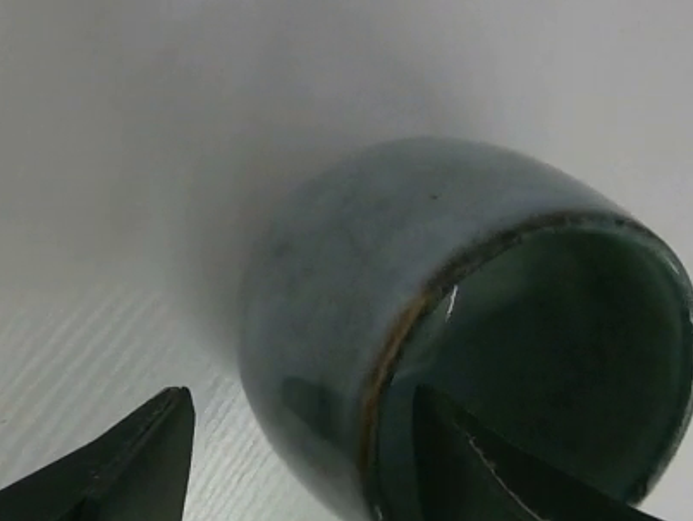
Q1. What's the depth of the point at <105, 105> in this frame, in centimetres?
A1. 16.7 cm

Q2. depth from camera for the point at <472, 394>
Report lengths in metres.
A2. 0.180 m

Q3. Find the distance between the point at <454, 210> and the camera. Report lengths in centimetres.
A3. 12.4 cm

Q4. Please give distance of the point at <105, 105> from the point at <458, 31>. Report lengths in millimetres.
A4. 102 mm

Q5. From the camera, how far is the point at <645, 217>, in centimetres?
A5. 24.4 cm

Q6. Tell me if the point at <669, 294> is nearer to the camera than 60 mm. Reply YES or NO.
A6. NO

